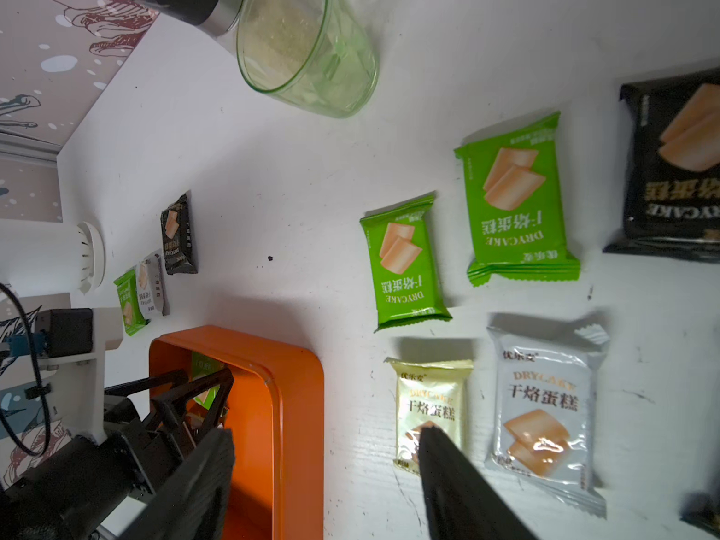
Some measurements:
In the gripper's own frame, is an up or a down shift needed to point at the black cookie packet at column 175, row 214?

Down

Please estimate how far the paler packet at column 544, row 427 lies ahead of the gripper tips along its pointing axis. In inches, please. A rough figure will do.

Approximately 2 inches

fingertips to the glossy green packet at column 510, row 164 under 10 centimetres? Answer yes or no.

No

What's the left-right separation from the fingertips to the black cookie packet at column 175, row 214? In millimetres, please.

178 millimetres left

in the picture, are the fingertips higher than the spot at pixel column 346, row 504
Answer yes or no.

Yes

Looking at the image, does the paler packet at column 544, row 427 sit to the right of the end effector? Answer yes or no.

Yes

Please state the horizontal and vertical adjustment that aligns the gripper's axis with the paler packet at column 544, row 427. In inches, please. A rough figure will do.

5 inches right, 2 inches down

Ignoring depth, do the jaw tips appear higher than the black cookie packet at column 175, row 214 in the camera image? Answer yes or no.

No

